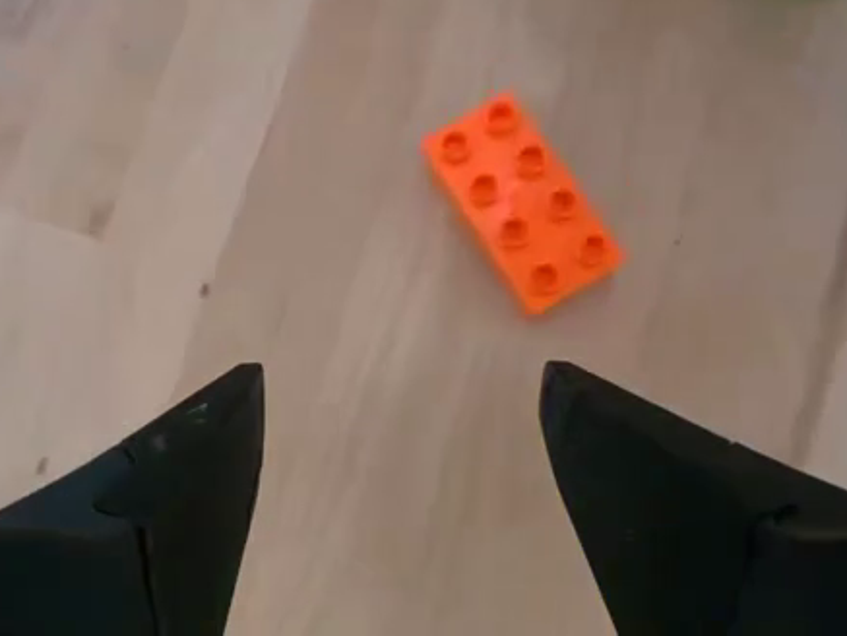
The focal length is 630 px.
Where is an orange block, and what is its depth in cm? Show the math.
Pixel: (501, 171)
Endpoints: (464, 117), (580, 289)
Span in the image = sqrt((580 - 464)^2 + (289 - 117)^2) = 207 px
Real span ≈ 6.2 cm
Distance from the camera = focal length * real span / span in the image = 630 * 6.2 / 207 = 18.9 cm
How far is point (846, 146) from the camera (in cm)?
19.1
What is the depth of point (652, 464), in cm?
7.3
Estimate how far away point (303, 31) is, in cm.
22.6
